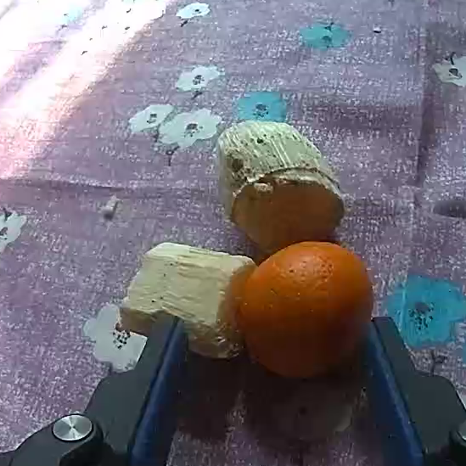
How far is the orange fruit from where the picture was taken? [centimeters]
12.1
What gripper opening do I need for the orange fruit? [centimeters]
3.4
